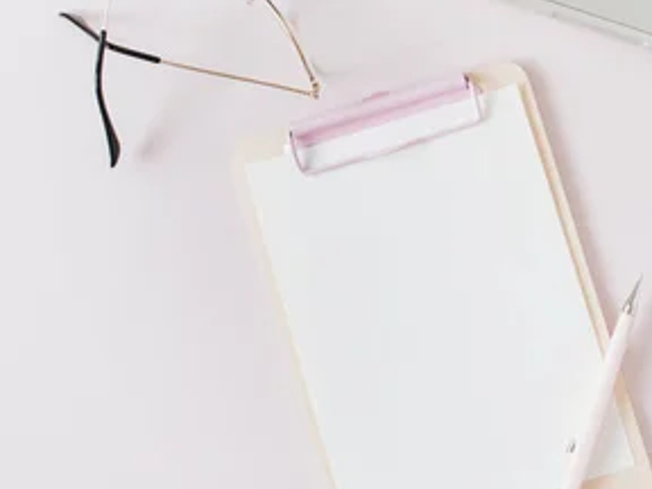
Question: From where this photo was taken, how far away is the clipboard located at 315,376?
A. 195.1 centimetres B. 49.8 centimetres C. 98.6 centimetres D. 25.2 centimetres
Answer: C.

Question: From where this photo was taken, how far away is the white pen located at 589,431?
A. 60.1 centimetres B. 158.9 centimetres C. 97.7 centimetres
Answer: C.

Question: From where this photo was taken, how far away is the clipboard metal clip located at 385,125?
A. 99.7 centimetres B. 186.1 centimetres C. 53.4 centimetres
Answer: A.

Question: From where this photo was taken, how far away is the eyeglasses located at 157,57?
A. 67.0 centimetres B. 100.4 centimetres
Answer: B.

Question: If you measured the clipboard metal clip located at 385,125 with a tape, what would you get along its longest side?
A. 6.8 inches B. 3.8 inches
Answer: B.

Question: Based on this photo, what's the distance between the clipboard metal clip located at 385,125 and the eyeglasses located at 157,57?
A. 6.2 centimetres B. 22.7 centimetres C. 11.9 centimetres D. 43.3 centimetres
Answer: C.

